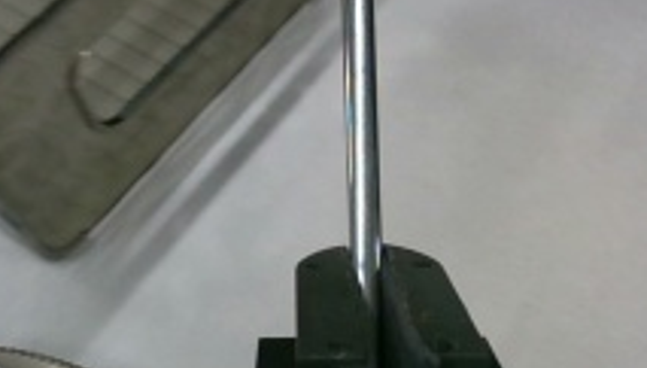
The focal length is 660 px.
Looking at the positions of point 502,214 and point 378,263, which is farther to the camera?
point 502,214

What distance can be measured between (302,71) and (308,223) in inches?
2.46

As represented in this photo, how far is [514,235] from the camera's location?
0.204m

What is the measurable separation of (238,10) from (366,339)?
16.2 cm

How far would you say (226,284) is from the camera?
19.9 centimetres

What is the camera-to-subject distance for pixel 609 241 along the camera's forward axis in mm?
202

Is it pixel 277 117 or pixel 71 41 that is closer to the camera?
pixel 71 41

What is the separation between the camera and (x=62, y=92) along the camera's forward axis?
171 mm

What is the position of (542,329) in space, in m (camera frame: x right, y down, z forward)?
(0.063, 0.042, 0.188)

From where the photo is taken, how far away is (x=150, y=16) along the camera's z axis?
258 millimetres

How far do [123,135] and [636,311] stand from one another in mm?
160

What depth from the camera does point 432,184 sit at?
0.216 metres

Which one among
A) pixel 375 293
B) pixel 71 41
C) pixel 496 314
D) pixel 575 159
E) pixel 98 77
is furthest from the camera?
pixel 98 77

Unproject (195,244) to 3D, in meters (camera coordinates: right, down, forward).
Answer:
(-0.040, 0.019, 0.207)

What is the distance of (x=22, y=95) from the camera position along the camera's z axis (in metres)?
0.160

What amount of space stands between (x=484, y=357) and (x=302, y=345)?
0.022 metres

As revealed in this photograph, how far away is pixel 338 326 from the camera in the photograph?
83mm
